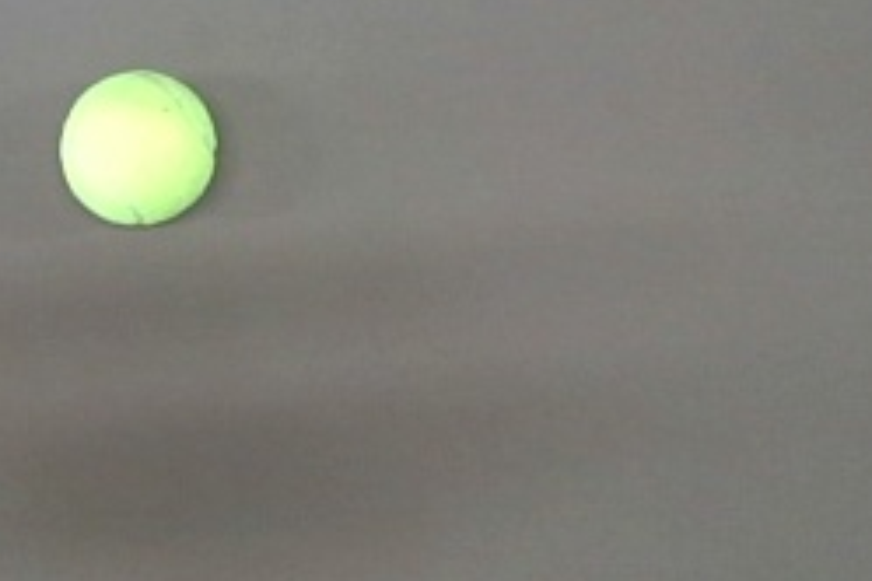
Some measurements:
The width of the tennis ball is 2.6 in.
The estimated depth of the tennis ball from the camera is 22.4 in.
